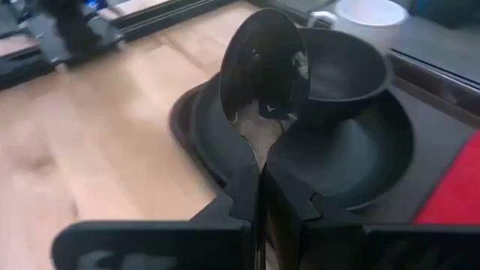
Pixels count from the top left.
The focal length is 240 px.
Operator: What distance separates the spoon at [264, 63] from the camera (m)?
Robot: Estimated at 0.108 m.
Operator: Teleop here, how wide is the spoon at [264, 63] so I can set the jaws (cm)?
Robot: Just about 3.9 cm.
